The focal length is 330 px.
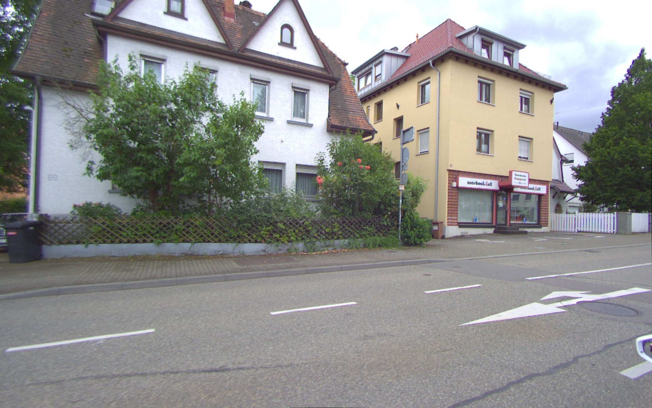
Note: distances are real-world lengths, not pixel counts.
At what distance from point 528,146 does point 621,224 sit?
7.44 metres

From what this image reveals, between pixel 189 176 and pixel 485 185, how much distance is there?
16.2 m

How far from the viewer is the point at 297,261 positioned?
896 centimetres

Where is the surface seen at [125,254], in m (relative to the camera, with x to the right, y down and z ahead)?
(-5.83, 1.33, 9.62)

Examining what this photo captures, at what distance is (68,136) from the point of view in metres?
10.3

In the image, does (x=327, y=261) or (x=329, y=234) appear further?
(x=329, y=234)

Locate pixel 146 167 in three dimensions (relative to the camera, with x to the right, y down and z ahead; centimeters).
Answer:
(-511, -105, 938)

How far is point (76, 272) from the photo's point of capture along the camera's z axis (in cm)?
757

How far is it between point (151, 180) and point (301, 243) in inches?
185

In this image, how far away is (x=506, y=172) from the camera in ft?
64.8

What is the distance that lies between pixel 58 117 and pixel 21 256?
4157mm

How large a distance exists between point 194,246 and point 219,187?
186 cm

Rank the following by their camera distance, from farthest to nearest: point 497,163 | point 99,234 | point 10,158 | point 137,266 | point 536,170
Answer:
point 10,158 → point 536,170 → point 497,163 → point 99,234 → point 137,266

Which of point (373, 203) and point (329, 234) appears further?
point (373, 203)

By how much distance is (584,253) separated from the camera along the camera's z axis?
37.4 ft

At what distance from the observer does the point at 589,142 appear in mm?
26539

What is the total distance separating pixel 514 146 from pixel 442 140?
5.68 metres

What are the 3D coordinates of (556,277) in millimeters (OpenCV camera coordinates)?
(4922, 1469, 7207)

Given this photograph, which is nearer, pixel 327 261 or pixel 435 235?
pixel 327 261

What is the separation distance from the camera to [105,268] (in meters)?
8.05

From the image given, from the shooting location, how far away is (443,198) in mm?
17807

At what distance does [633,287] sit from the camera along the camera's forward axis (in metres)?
6.28

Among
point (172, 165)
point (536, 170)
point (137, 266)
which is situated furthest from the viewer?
point (536, 170)
